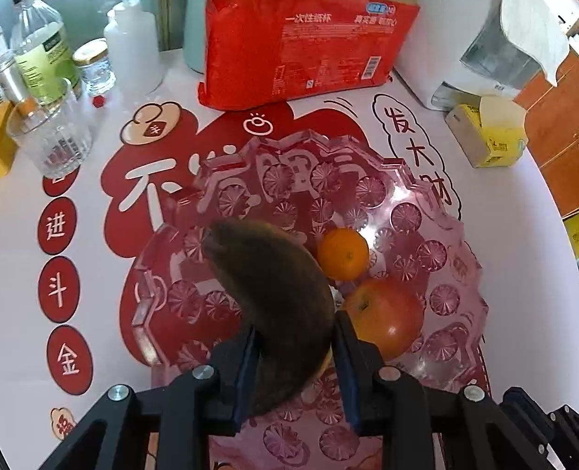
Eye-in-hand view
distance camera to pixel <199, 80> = 12.8 inches
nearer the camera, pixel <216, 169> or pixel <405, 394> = pixel <405, 394>
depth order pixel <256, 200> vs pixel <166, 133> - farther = pixel <166, 133>
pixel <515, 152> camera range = 14.0 inches
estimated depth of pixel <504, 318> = 11.4 inches
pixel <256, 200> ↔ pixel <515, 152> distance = 17.5 inches
